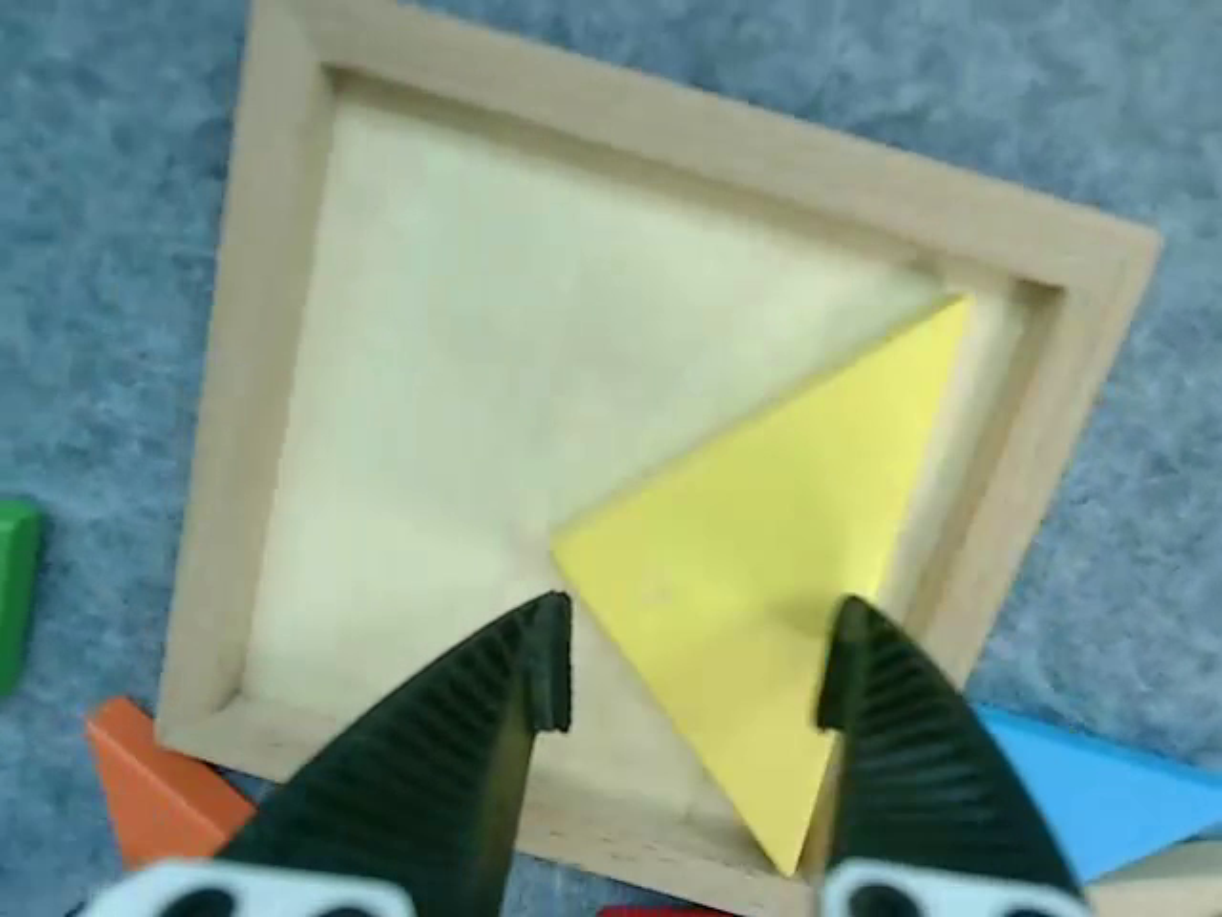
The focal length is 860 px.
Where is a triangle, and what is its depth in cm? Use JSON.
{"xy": [764, 554], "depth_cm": 13.1}
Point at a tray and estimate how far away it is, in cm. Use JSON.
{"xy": [245, 383], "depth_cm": 12.8}
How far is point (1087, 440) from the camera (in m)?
0.13
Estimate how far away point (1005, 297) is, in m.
0.12
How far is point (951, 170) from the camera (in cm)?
11.3
